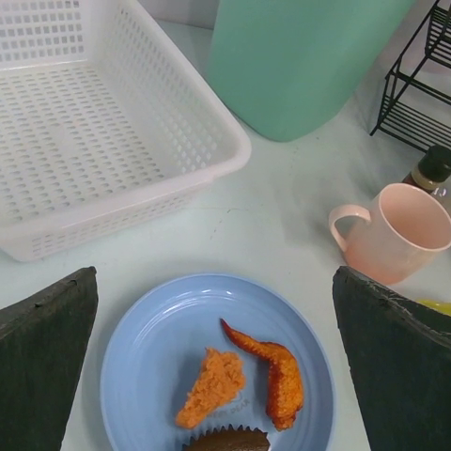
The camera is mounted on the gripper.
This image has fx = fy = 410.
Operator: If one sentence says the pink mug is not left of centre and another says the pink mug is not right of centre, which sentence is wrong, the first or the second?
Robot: The second
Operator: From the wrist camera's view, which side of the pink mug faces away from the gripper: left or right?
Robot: Right
